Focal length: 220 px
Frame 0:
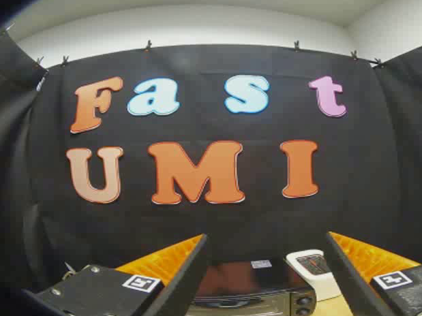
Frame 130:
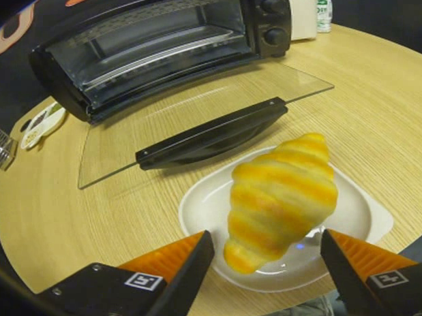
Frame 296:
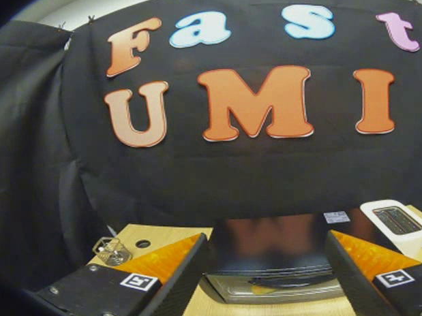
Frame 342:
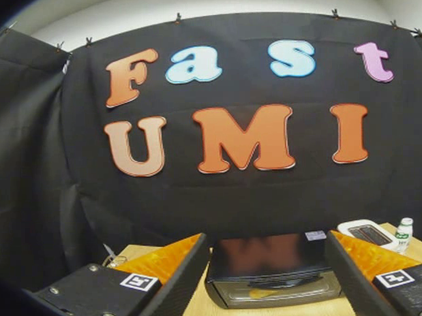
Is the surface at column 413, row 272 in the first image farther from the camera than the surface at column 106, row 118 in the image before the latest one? No
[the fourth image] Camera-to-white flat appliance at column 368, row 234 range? Approximately 561 millimeters
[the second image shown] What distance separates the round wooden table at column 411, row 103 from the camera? Approximately 190 millimeters
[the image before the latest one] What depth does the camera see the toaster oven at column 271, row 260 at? Approximately 364 millimeters
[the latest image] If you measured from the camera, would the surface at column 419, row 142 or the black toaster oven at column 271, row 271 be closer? The black toaster oven at column 271, row 271
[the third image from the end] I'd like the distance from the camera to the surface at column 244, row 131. Approximately 212 millimeters
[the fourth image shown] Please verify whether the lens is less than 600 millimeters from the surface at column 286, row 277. Yes
